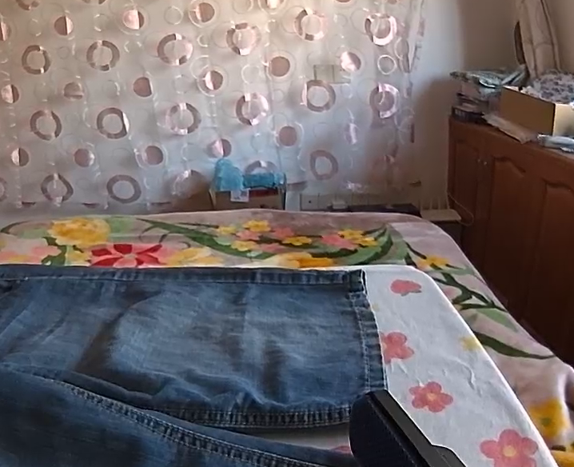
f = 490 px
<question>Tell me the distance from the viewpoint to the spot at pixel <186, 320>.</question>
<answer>13.2 in</answer>
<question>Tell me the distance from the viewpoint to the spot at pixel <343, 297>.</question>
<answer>14.9 in</answer>
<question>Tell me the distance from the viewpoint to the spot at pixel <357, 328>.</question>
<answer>13.3 in</answer>
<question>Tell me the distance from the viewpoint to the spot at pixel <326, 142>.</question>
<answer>85.1 in</answer>
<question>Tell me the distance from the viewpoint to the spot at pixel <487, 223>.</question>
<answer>77.7 in</answer>
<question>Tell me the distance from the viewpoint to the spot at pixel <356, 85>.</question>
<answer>82.6 in</answer>
